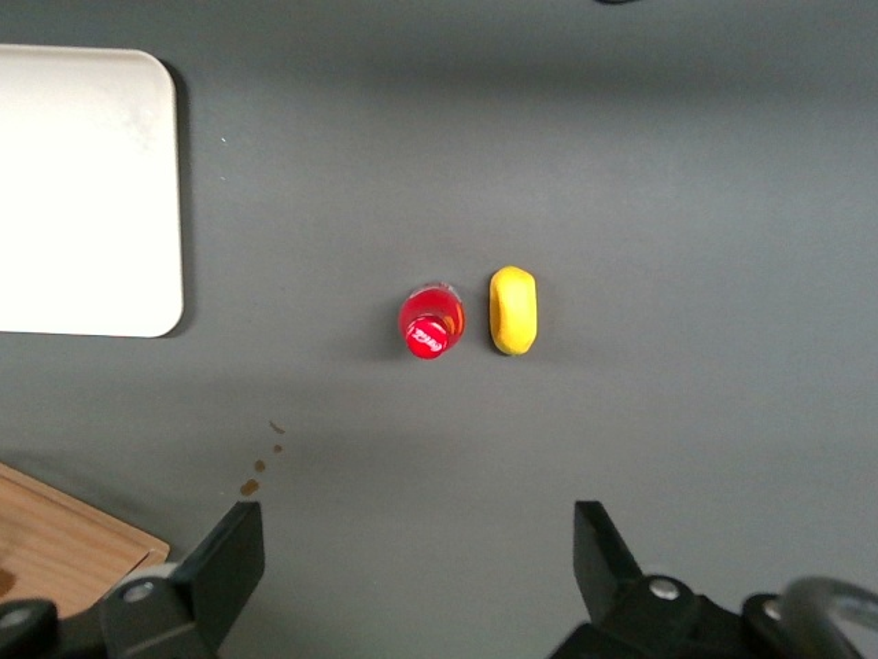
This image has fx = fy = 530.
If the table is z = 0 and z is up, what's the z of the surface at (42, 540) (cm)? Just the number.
6.9
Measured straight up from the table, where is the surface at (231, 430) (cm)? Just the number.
0.0
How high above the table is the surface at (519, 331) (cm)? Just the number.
4.3
